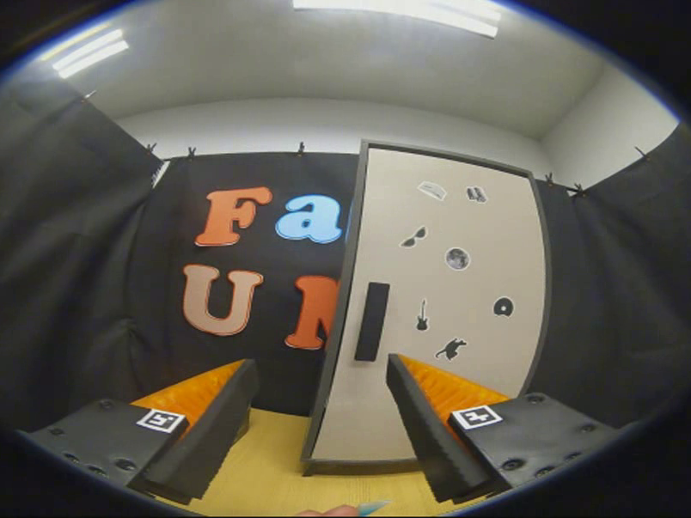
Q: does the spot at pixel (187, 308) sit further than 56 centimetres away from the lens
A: Yes
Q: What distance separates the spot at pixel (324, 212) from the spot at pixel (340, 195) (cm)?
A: 13.3 centimetres
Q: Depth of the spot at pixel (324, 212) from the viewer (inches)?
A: 49.0 inches
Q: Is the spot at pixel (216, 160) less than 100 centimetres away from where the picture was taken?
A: No
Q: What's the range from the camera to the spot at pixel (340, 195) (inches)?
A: 50.7 inches
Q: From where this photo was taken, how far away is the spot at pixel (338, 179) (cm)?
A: 132.5 centimetres
